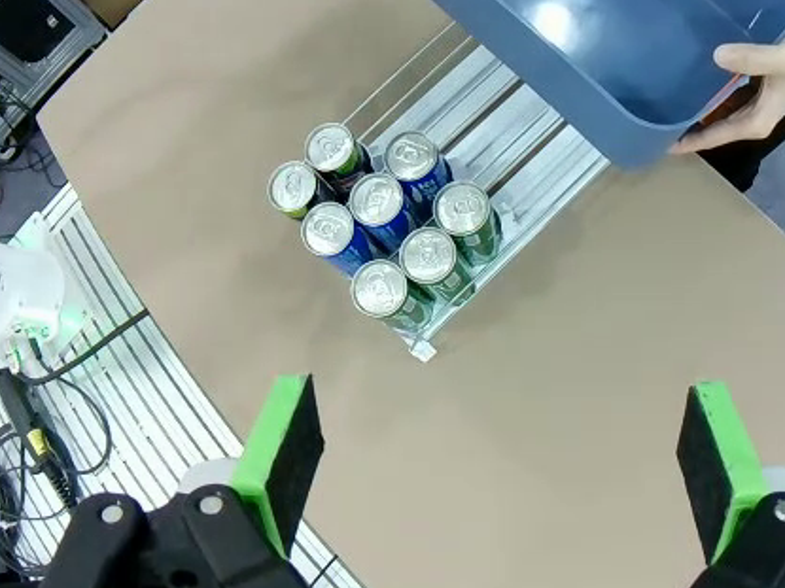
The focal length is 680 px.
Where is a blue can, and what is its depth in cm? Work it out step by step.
Pixel: (331, 235)
Opposite edges: (316, 254), (356, 224)
Span in the image = √((356 − 316)² + (254 − 224)²) = 50 px
True span ≈ 4.7 cm
Depth = focal length × true span / span in the image = 680 × 4.7 / 50 = 63.9 cm
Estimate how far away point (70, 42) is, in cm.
178.3
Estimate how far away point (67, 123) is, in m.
0.863
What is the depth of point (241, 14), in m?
0.877
